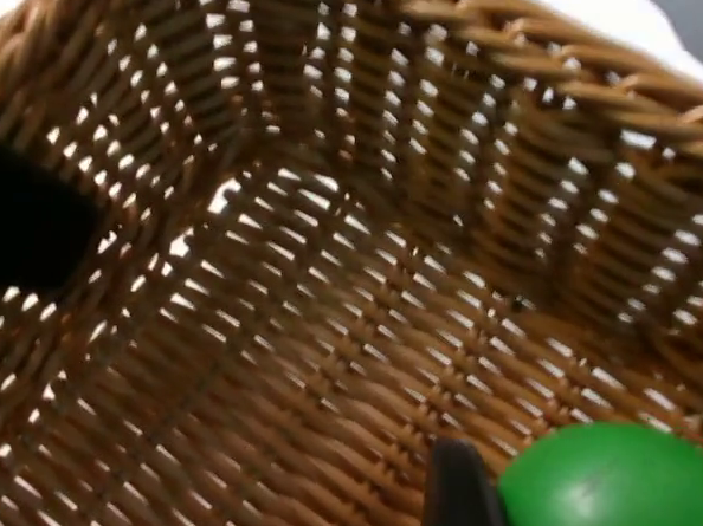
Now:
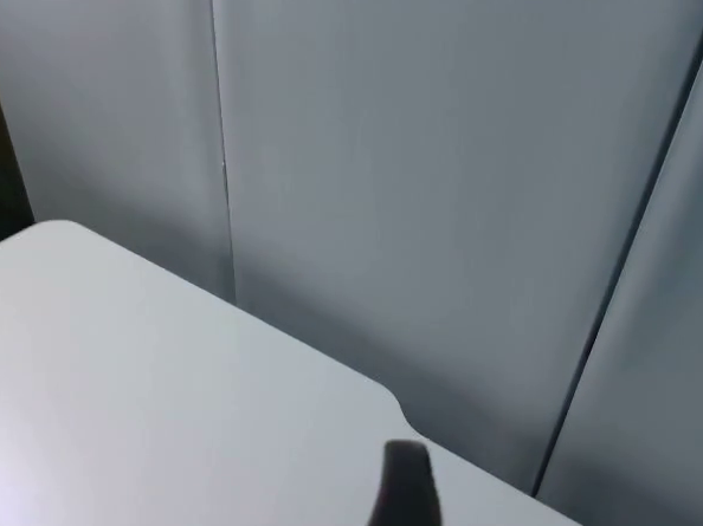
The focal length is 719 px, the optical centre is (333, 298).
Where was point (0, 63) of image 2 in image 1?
out of view
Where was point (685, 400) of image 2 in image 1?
out of view
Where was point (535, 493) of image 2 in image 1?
out of view
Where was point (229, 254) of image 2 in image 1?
out of view
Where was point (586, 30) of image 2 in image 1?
out of view
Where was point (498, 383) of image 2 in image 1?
out of view
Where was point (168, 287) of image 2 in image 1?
out of view
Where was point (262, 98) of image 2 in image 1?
out of view
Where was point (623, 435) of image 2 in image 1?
out of view
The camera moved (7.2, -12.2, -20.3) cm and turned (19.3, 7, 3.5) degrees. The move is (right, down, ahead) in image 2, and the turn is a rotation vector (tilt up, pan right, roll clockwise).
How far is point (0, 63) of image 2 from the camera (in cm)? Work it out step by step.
Same point in image 1: out of view, so can't triangulate
Depth ≈ 85.0 cm
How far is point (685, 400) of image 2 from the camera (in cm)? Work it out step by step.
Same point in image 1: out of view, so can't triangulate
Depth ≈ 50.6 cm
